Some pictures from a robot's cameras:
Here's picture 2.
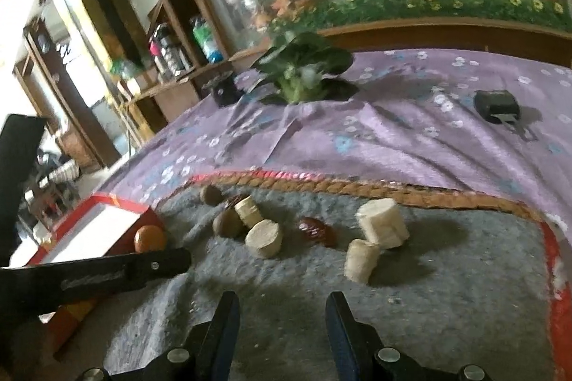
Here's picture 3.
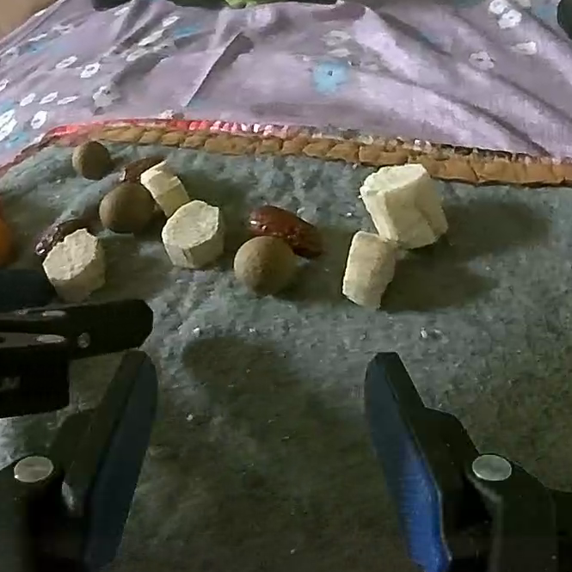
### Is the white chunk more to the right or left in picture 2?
right

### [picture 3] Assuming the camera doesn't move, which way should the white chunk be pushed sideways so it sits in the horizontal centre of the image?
left

